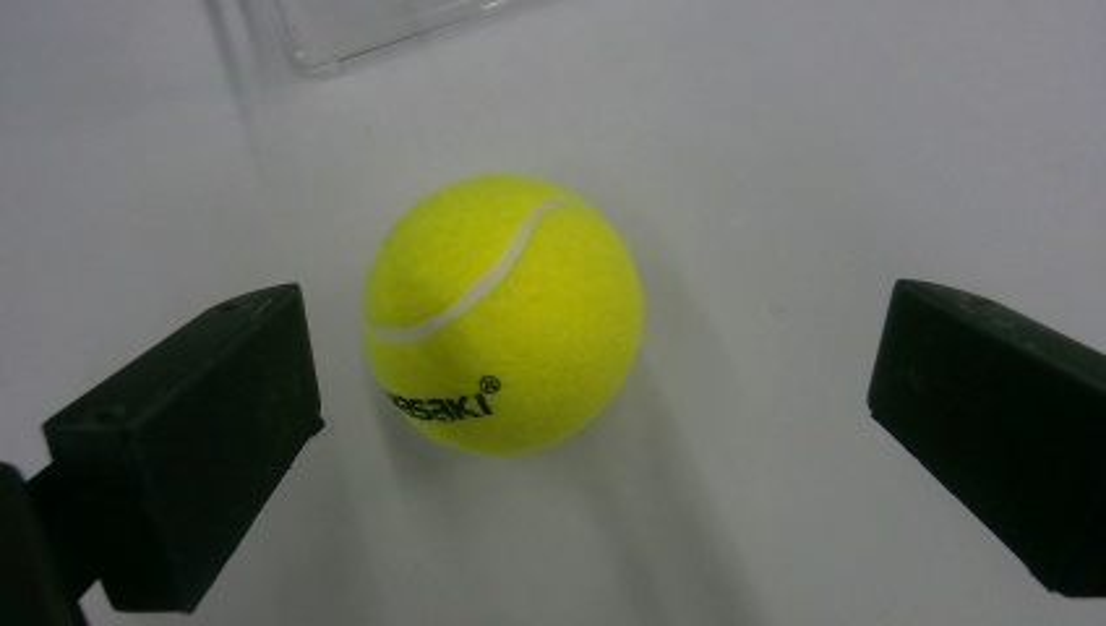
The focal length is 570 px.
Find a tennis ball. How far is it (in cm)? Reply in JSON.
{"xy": [504, 314], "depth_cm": 10.9}
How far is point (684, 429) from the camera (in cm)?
16.4
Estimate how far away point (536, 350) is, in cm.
11.1
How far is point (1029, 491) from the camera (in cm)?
6.6
